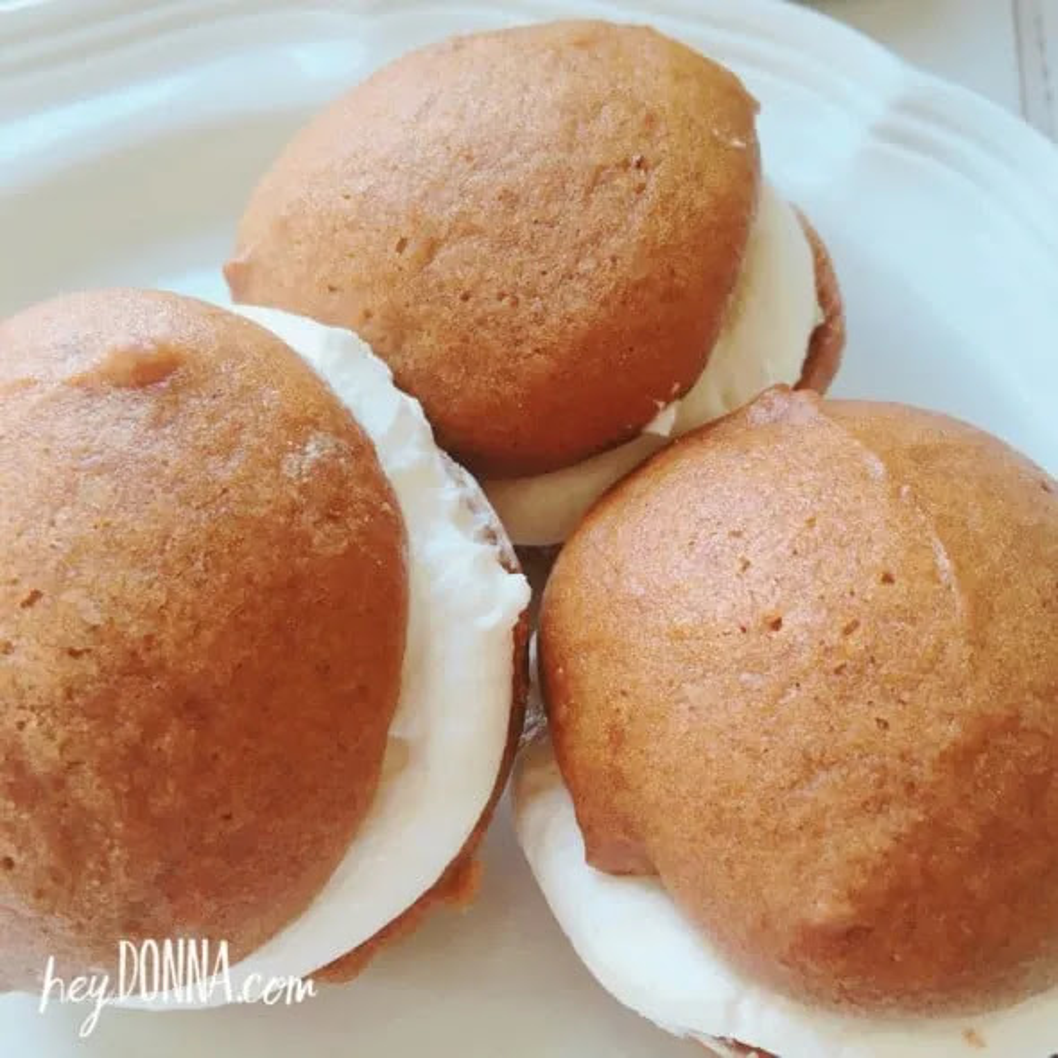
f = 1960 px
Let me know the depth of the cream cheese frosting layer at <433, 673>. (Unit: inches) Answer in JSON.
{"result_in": 8.7}
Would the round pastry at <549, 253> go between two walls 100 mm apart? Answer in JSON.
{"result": true}
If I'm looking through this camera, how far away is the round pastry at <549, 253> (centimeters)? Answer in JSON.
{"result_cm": 23.6}
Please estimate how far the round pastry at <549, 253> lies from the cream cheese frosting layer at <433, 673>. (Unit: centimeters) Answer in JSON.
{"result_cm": 5.3}
